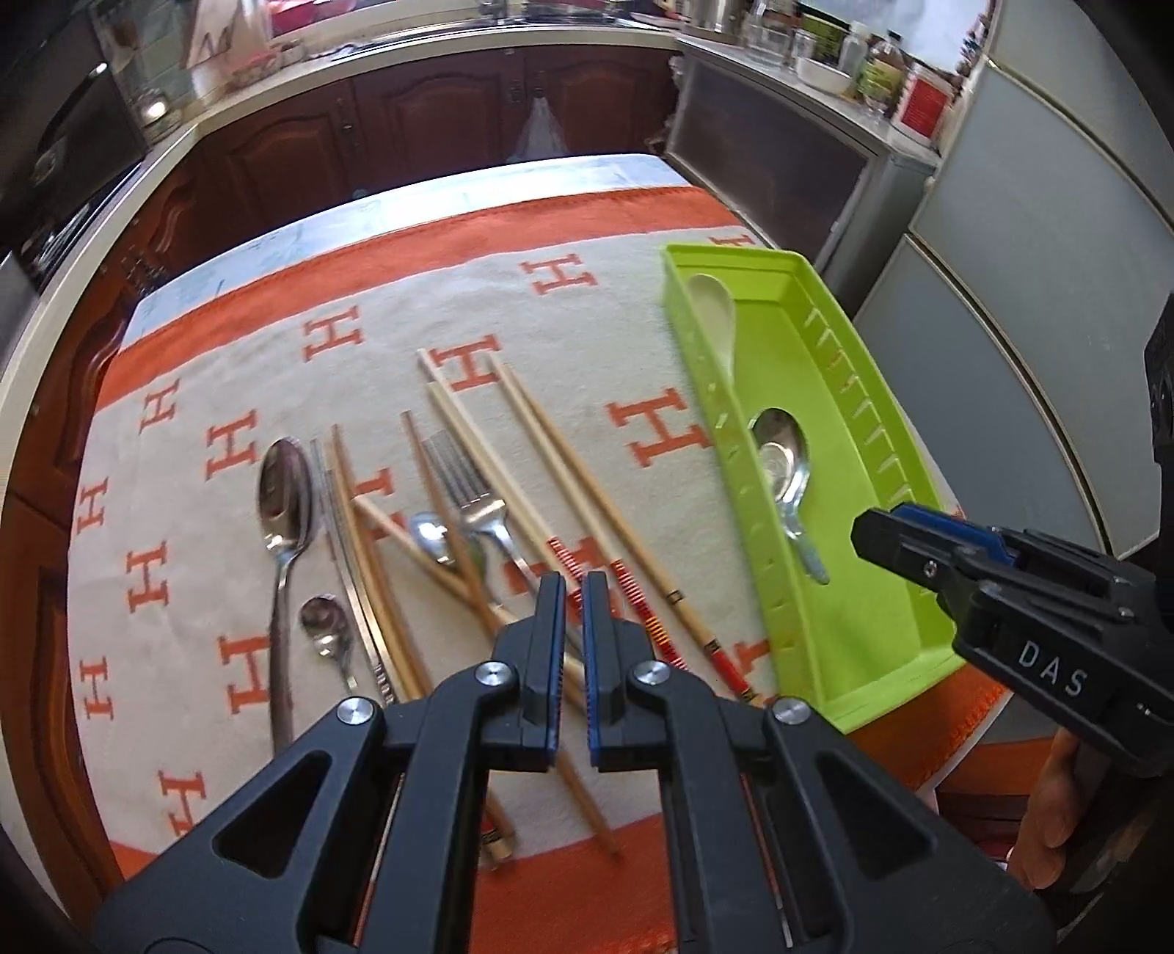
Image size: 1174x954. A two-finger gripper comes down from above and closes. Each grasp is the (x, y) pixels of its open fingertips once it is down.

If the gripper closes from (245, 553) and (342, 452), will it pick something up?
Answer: Yes

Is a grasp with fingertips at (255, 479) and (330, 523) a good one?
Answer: Yes

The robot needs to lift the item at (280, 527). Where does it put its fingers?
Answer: [[253, 495], [331, 501]]

